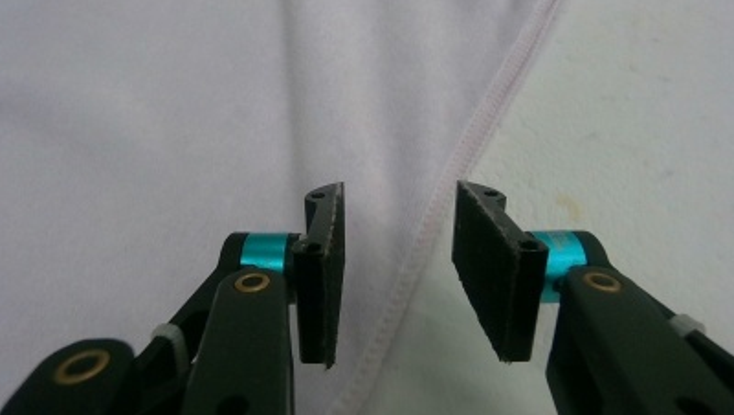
Measured from the camera, point [167, 265] is 135 mm away.
The distance from the camera to point [459, 61] is 173 mm.
A straight line from point [167, 265] to point [50, 50] would be 157 mm long.
Point [711, 228] is at a depth of 126 mm.
